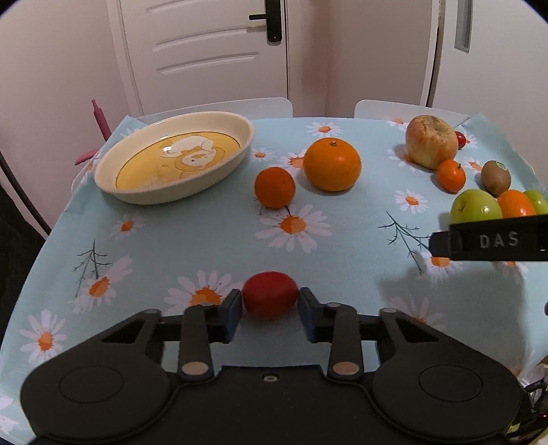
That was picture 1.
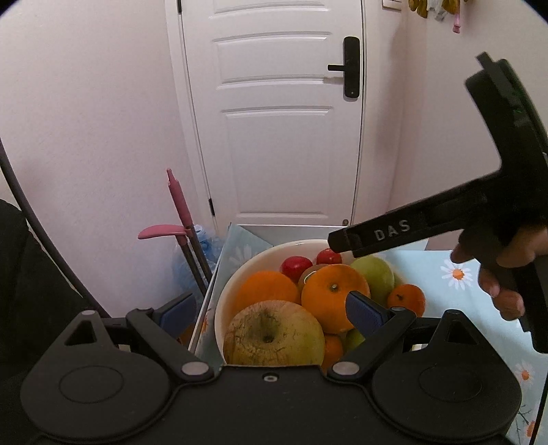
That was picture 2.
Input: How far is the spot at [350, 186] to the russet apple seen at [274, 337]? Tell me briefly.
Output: Close to 46.0 inches.
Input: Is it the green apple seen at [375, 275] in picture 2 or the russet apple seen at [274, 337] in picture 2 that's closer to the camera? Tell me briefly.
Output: The russet apple.
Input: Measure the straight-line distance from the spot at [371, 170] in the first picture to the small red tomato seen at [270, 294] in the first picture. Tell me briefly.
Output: The distance is about 8.0 inches.
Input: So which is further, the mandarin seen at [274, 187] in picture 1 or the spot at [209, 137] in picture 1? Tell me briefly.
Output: Farther: the spot at [209, 137] in picture 1
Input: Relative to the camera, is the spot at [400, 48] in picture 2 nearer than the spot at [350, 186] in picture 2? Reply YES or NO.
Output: YES.
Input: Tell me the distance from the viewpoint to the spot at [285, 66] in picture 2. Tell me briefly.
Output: About 34.9 inches.
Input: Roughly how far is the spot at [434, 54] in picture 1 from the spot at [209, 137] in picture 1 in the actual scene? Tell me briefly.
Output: They're about 19.0 inches apart.
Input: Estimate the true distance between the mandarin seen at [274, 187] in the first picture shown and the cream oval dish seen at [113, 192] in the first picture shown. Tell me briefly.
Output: Straight line: 6.0 inches.
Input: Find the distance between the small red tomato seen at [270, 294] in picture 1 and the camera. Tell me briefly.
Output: Around 5.8 inches.
